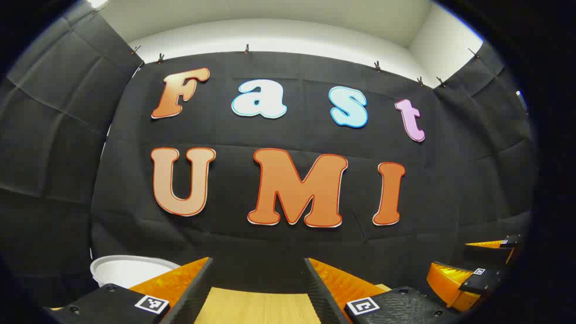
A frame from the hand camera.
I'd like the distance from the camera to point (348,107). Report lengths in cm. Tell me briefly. The range from the camera to point (348,107) is 76.4 centimeters.
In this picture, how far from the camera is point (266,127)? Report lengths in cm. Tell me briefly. Looking through the camera, point (266,127) is about 69.5 centimeters away.
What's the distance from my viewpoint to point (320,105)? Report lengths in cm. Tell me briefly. Point (320,105) is at a depth of 74.9 centimeters.
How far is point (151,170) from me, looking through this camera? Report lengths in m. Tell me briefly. The distance from the camera to point (151,170) is 0.597 meters.
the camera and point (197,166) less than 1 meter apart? yep
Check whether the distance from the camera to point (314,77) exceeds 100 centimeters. nope
